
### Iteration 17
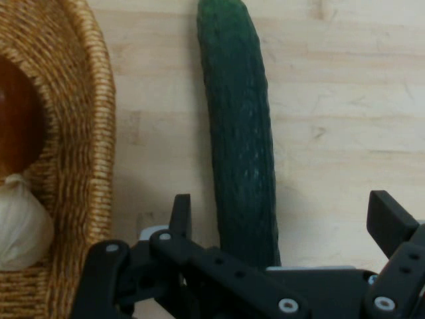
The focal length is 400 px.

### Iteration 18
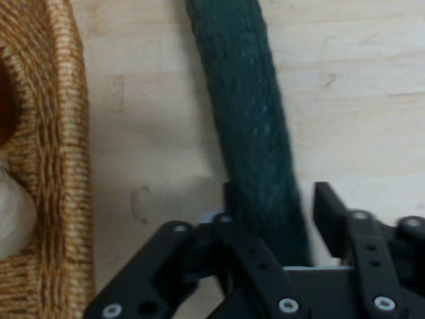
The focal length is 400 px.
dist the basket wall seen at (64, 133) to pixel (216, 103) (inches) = 3.0
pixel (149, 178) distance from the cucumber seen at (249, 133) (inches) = 2.8
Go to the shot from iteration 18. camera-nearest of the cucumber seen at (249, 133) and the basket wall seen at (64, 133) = basket wall
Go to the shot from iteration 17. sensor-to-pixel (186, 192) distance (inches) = 10.3
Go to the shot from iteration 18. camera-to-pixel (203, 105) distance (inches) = 9.4
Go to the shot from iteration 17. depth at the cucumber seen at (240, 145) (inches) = 9.1
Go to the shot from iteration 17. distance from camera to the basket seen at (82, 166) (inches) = 9.7
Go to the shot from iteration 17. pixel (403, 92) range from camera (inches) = 11.3
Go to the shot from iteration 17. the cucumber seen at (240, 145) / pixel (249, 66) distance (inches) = 2.0
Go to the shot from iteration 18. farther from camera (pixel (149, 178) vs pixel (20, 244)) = pixel (149, 178)
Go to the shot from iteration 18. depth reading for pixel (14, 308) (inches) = 8.2
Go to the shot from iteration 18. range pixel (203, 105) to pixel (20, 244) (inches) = 4.8
